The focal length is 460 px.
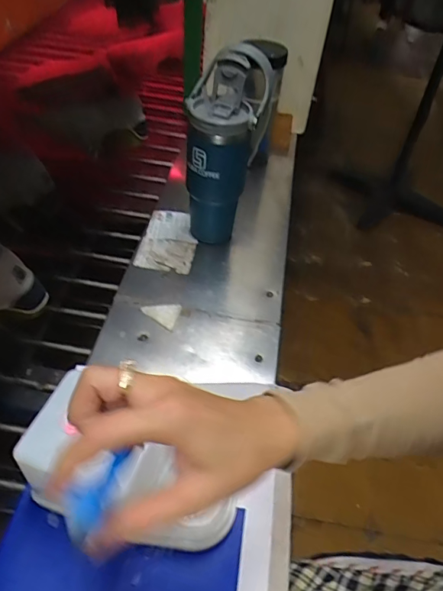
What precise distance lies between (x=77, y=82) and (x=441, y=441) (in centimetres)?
112.8

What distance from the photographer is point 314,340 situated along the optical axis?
1652mm

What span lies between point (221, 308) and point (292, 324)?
3.398 ft

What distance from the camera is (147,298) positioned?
2.140ft

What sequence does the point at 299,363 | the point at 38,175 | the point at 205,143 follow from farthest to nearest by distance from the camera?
the point at 299,363 > the point at 38,175 > the point at 205,143

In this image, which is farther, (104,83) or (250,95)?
(104,83)

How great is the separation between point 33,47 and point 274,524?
64.95 inches

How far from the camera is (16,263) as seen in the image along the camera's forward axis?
58.0cm

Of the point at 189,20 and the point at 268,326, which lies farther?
the point at 189,20

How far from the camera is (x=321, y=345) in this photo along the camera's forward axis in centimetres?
165.2

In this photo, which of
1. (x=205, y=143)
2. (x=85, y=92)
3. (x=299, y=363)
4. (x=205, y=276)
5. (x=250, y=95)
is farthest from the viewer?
(x=299, y=363)

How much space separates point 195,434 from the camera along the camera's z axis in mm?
253

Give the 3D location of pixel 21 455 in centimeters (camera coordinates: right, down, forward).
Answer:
(-16.8, 13.5, 38.7)

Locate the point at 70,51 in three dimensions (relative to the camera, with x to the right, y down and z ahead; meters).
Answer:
(-0.486, -0.787, 1.481)

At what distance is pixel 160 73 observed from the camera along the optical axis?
1302 mm

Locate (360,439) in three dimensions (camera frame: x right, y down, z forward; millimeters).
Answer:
(99, 103, 329)

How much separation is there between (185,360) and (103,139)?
2.018 ft

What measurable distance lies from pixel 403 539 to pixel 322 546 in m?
0.214

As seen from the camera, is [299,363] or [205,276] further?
[299,363]

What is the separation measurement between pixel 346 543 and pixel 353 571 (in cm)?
81.9

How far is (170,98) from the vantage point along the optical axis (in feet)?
4.117

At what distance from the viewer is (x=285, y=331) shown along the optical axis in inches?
65.36

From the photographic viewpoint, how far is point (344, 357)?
1.651 meters
